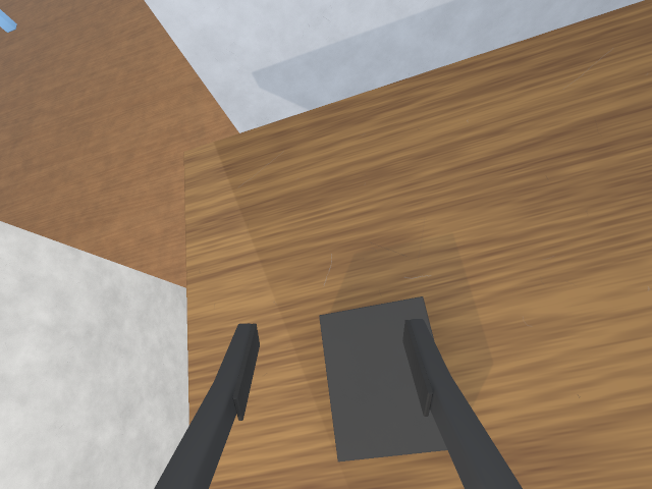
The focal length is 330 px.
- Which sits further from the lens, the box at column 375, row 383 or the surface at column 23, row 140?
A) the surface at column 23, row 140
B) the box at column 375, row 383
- A)
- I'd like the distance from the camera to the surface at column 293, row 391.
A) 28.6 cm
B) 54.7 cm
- A)
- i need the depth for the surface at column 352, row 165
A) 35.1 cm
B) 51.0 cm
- A)
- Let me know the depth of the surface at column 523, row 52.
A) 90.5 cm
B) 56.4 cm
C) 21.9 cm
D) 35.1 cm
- D)
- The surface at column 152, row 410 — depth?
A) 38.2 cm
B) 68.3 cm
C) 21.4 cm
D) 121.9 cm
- B)
